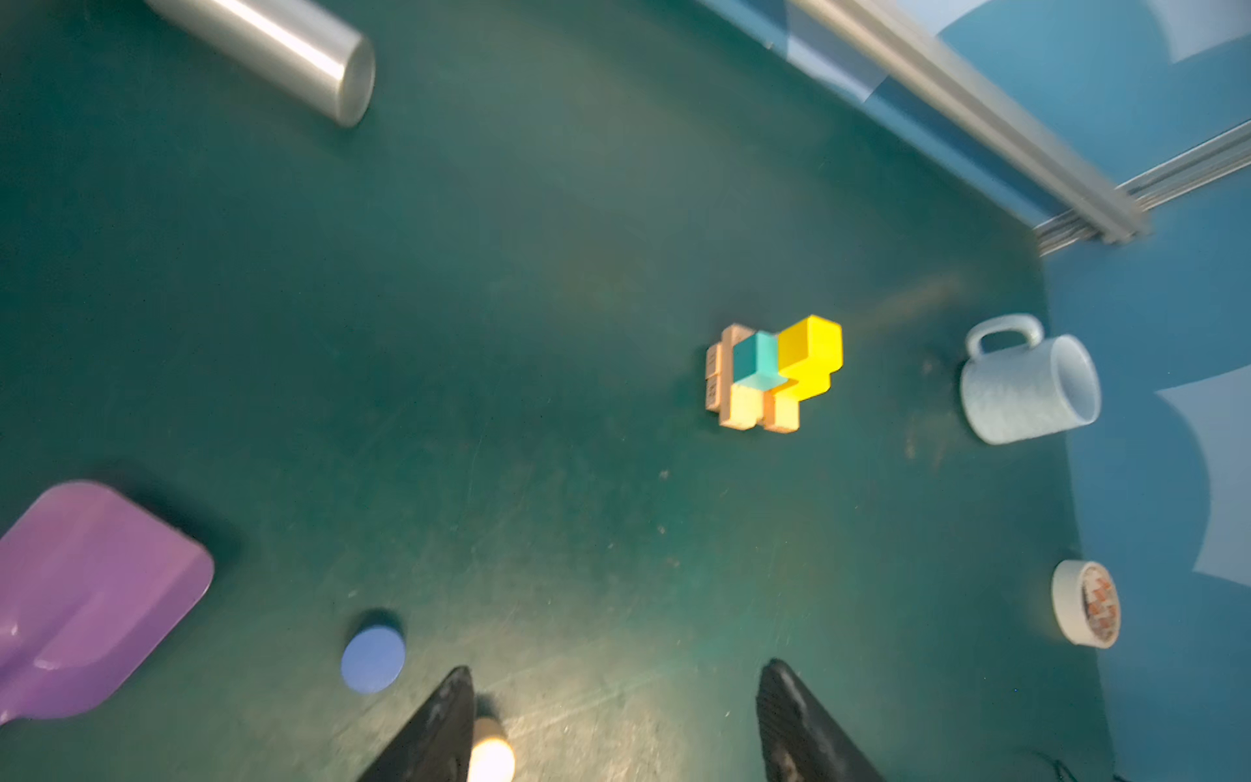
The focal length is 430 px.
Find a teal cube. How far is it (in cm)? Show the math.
Location: (758, 376)
Edges: (750, 337), (762, 390)
Size in the image = √((762 - 750)² + (390 - 337)²) = 54 px
Actual size ≈ 3.9 cm
Distance from the camera = focal length × actual size / size in the image = 430 × 3.9 / 54 = 31.1 cm
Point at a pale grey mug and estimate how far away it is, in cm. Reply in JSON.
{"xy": [1027, 386], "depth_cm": 44.8}
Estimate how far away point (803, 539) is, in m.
0.380
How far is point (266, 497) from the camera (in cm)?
23.2
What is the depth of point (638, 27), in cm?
40.6
